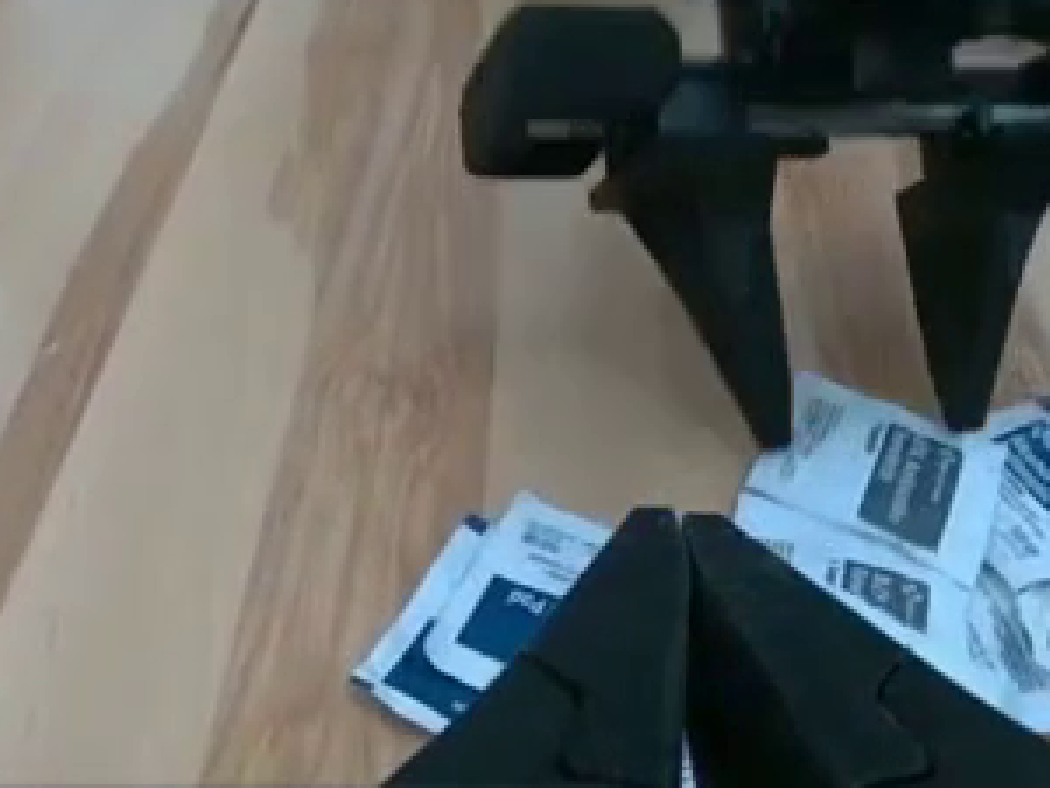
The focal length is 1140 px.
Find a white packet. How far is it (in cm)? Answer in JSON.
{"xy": [876, 474], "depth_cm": 27.7}
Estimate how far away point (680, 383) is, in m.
0.29
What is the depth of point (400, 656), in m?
0.22
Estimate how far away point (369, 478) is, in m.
0.25
